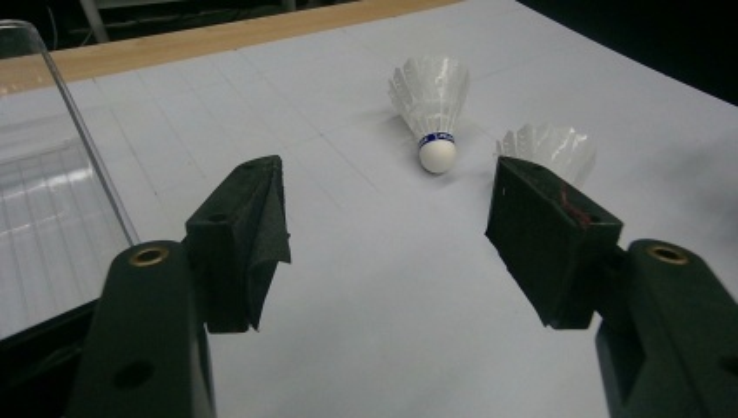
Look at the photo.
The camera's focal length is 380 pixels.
The range from the camera to pixel (166, 86) is 12.1 inches.
Of pixel (390, 359) and pixel (564, 281), the camera is closer to pixel (564, 281).
Comparing pixel (683, 143) with pixel (131, 302), the object at greater depth is pixel (683, 143).
From where the picture was taken, pixel (587, 305) is about 3.2 inches away.
Measured from the camera, pixel (314, 239) is 8.7 inches away.
The 3D distance between pixel (166, 86) and pixel (683, 143) comes to 17.7 inches.
